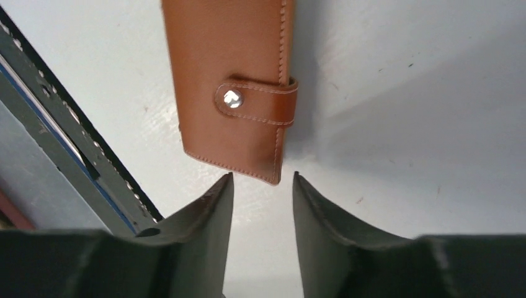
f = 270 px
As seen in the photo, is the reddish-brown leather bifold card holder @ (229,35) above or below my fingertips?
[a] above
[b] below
a
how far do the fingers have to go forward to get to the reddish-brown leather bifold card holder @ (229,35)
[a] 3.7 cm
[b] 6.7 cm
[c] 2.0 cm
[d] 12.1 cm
a
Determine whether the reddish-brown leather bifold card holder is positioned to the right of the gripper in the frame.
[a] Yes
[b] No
b
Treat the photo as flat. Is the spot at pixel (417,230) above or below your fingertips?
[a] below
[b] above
a
